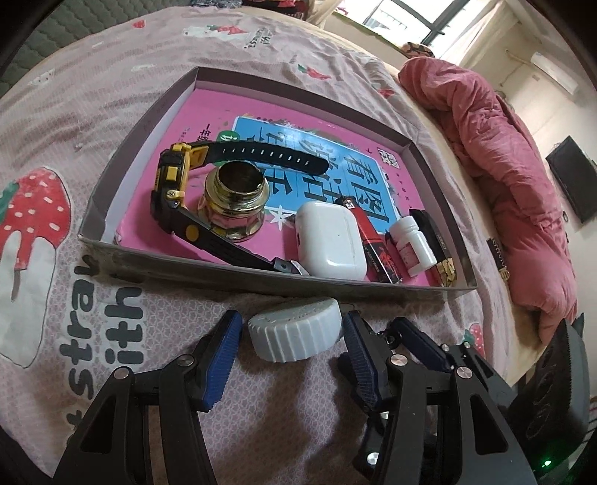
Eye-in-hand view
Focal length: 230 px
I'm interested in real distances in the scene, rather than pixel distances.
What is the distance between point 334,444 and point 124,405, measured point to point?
About 12 centimeters.
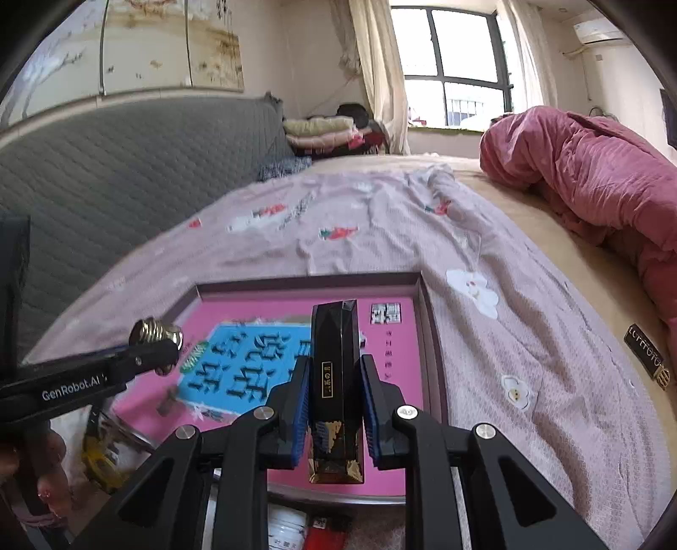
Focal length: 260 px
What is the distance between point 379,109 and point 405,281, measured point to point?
About 251 centimeters.
